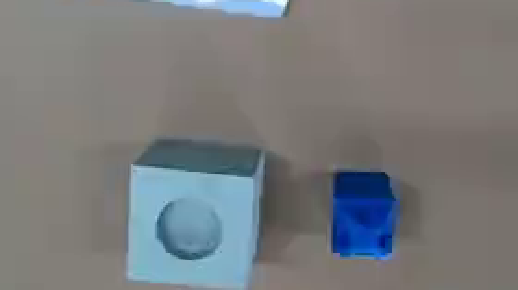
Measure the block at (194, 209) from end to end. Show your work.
True size ≈ 11.1 cm
Edges: (188, 285), (200, 143)
Size in pixels = √((200 - 188)² + (285 - 143)²) = 143 px
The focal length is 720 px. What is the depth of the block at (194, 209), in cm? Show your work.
Distance = focal length · true size / size in pixels = 720 · 11.1 / 143 = 55.9 cm
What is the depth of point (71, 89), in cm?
58.7
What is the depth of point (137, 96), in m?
0.588
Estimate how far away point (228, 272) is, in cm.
53.7
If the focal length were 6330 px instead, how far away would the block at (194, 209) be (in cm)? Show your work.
Distance = focal length · true size / size in pixels = 6330 · 11.1 / 143 = 491.3 cm
